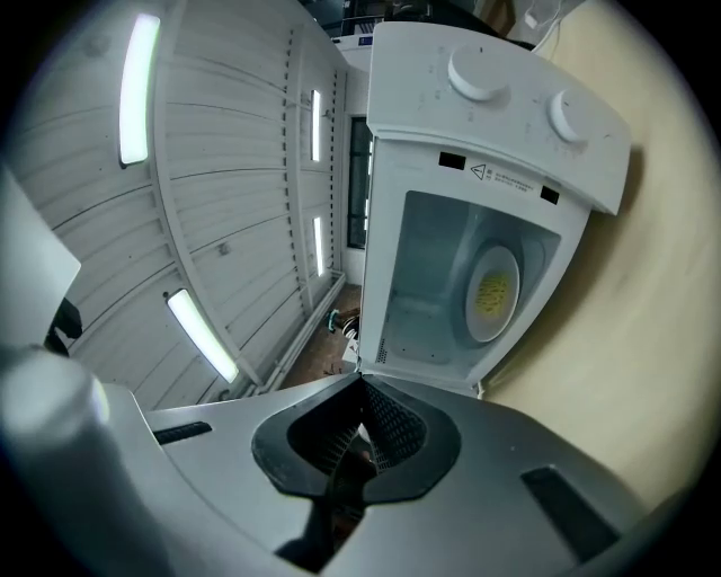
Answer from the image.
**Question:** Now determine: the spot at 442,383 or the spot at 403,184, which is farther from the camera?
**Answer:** spot at 442,383

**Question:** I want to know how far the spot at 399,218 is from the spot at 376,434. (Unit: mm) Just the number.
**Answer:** 177

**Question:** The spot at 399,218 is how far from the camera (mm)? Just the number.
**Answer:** 157

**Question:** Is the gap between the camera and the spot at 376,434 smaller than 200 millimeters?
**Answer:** yes

